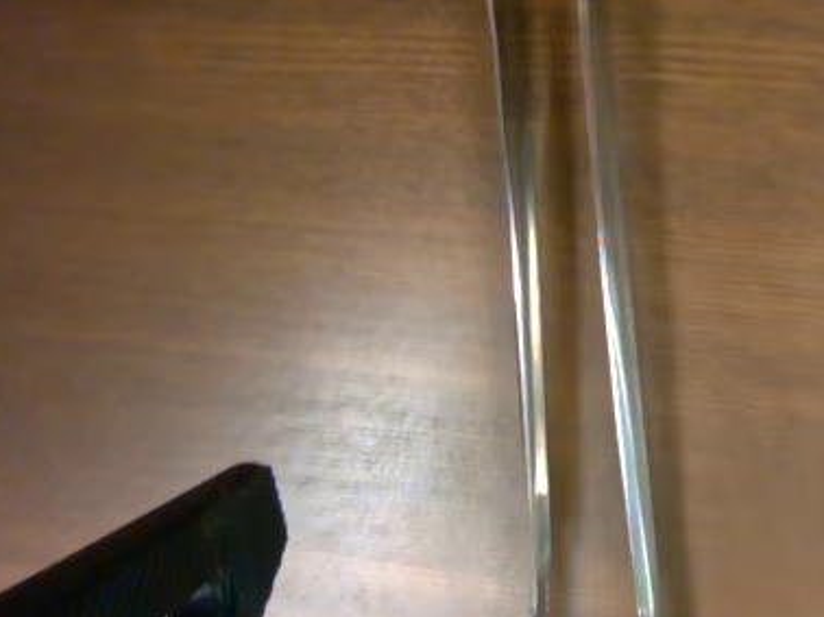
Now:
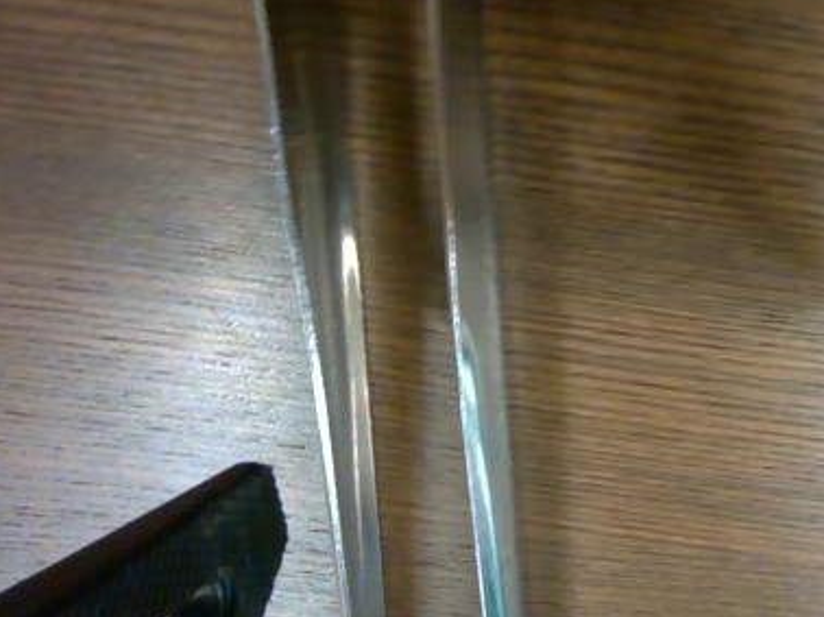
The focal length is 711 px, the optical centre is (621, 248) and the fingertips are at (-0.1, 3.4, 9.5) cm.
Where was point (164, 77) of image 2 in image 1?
[427, 93]
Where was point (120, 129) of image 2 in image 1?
[399, 128]
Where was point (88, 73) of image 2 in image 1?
[384, 94]
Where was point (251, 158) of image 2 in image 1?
[475, 139]
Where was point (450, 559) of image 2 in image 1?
[594, 433]
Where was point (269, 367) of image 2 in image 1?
[476, 281]
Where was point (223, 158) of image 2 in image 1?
[458, 141]
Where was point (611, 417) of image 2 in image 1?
[703, 308]
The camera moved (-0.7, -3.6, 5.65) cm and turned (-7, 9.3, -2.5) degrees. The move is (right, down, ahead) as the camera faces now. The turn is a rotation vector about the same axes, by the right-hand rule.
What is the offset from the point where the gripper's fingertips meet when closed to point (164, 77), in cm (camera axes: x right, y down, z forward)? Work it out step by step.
Match in image 1: (427, 93)
Lens distortion: small
Corrected for the turn = (427, 93) rotated by (7, -9.3, 2.5) degrees = (296, -26)
Parallax in x = 296 - 164 = 132 px
Pixels from centre = 296 - 621 = -325 px
Depth = (focal length × move right - pixels from centre × move ahead) / parallax = (711 × (-0.7) - (-325) × 5.65) / 132 = (-497.7 - (-1836.25)) / 132 = 1338.55 / 132 = 10.1 cm
Right of the camera = (x - centre x) × depth / focal length = (164 - 621) × 10.1 / 711 = -6.5 cm
Down from the camera = (y - centre y) × depth / focal length = (77 - 248) × 10.1 / 711 = -2.4 cm
From the fingertips = (right, down, depth) - fingertips = (-6.5, -2.4, 10.1) - (-0.1, 3.4, 9.5) = (-6.4, -5.8, 0.6) cm
If I closed now, would that point be between the fingertips? no
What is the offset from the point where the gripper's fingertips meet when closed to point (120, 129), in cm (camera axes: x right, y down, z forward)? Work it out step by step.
Match in image 1: (399, 128)
Lens distortion: small
Corrected for the turn = (399, 128) rotated by (7, -9.3, 2.5) degrees = (263, 11)
Parallax in x = 263 - 120 = 143 px
Pixels from centre = 263 - 621 = -358 px
Depth = (focal length × move right - pixels from centre × move ahead) / parallax = (711 × (-0.7) - (-358) × 5.65) / 143 = (-497.7 - (-2022.7)) / 143 = 1525 / 143 = 10.7 cm
Right of the camera = (x - centre x) × depth / focal length = (120 - 621) × 10.7 / 711 = -7.5 cm
Down from the camera = (y - centre y) × depth / focal length = (129 - 248) × 10.7 / 711 = -1.8 cm
From the fingertips = (right, down, depth) - fingertips = (-7.5, -1.8, 10.7) - (-0.1, 3.4, 9.5) = (-7.4, -5.2, 1.2) cm
If I closed now, would that point be between the fingertips? no
